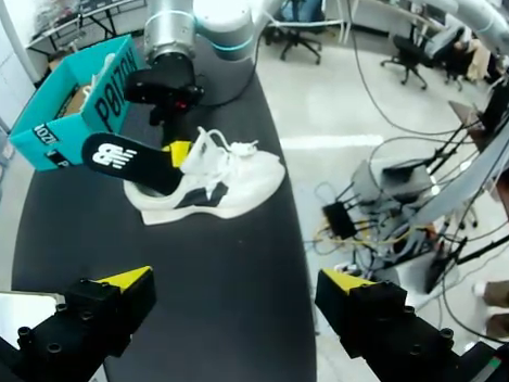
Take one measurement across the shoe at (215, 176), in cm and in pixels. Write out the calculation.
Real span ≈ 24.8 cm
Endpoints: (148, 224), (255, 148)
Apparent span = sqrt((255 - 148)^2 + (224 - 148)^2) = 131 px
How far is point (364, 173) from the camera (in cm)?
99.4
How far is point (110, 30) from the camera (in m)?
2.331
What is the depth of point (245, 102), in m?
0.587
